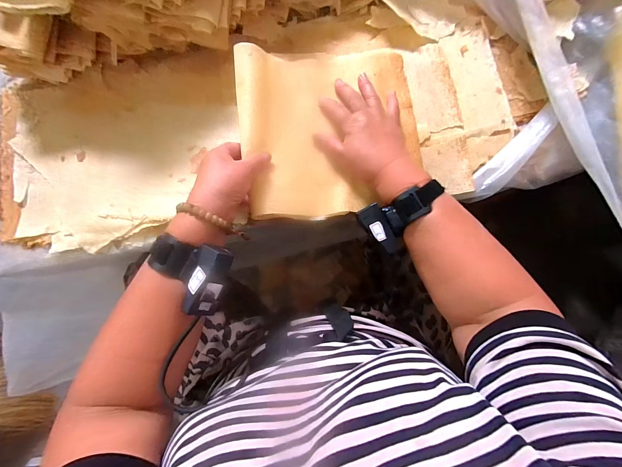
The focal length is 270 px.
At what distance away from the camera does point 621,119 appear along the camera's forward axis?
0.343 metres

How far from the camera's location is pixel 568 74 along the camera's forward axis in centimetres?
36.2

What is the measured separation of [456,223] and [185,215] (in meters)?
0.299

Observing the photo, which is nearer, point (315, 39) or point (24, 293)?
point (315, 39)

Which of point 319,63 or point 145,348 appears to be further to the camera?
point 319,63

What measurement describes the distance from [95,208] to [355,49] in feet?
1.573

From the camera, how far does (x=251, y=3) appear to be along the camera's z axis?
0.404 meters

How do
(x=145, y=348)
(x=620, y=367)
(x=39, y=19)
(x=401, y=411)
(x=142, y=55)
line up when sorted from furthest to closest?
1. (x=620, y=367)
2. (x=142, y=55)
3. (x=39, y=19)
4. (x=145, y=348)
5. (x=401, y=411)

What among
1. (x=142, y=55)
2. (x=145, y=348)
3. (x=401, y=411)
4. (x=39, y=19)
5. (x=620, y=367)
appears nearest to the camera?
(x=401, y=411)

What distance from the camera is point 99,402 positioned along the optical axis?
9.66 inches

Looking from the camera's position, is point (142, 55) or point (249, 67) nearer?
point (249, 67)

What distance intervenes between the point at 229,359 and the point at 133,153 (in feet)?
1.152

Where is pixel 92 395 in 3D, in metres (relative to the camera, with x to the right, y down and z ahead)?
(-0.197, 0.146, 0.245)

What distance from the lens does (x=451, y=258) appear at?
1.009 ft

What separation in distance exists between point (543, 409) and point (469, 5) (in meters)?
0.573

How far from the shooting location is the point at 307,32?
44.9cm

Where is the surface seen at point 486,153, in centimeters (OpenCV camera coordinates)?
(26.9, -12.3, 41.6)

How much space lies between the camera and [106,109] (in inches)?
17.34

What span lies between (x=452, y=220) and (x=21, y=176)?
63.6cm

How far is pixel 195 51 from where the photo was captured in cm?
45.5

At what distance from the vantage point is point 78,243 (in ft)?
1.325

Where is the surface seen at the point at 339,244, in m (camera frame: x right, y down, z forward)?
(0.091, 0.036, 0.869)

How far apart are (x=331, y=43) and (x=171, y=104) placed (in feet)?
0.921
